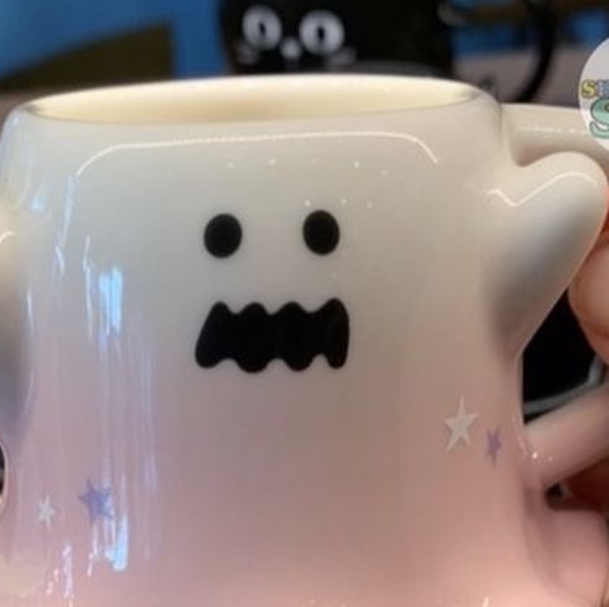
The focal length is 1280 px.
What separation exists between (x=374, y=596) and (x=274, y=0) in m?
0.38

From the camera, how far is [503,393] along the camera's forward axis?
0.86ft

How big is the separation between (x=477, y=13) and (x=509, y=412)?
0.50m

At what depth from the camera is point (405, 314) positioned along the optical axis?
0.78 ft

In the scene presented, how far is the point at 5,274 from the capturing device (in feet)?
0.81

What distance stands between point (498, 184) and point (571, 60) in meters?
0.37

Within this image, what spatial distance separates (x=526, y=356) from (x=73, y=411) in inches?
7.4

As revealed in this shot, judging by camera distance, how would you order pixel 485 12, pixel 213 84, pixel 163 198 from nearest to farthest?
pixel 163 198, pixel 213 84, pixel 485 12

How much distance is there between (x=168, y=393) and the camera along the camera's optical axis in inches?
9.4

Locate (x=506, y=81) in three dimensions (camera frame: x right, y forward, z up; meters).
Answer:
(0.10, 0.63, 0.11)

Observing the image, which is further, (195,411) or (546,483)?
(546,483)

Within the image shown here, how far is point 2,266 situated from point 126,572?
0.21 feet

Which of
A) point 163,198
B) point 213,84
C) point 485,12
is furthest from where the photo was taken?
point 485,12

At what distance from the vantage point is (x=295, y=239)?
232mm

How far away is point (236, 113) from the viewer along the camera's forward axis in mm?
278

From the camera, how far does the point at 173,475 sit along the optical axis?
9.5 inches

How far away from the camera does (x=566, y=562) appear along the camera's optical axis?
290 millimetres

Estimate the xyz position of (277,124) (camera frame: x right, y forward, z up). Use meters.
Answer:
(0.00, 0.23, 0.03)

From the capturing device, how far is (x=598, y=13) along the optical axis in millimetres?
644

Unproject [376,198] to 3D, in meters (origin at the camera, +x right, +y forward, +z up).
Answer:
(0.01, 0.23, 0.02)

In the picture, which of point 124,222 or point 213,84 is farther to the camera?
point 213,84
